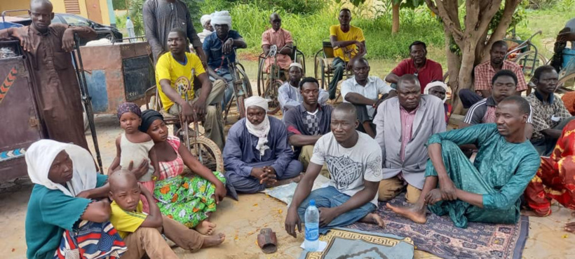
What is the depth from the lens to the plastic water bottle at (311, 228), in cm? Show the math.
Edge pixels: (312, 199), (311, 251)
Actual size parallel to the image plane ≈ 37.3 cm
Apparent size = √((312 − 311)² + (251 − 199)²) = 52 px
Focal length ≈ 400 px
Distance from the camera = focal length × actual size / apparent size = 400 × 37.3 / 52 = 286.9 cm
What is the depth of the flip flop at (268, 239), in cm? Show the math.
Edge pixels: (267, 227), (267, 253)
Actual size parallel to the image plane ≈ 19.6 cm
Apparent size = 253 − 227 = 26 px
Distance from the camera = focal length × actual size / apparent size = 400 × 19.6 / 26 = 301.5 cm
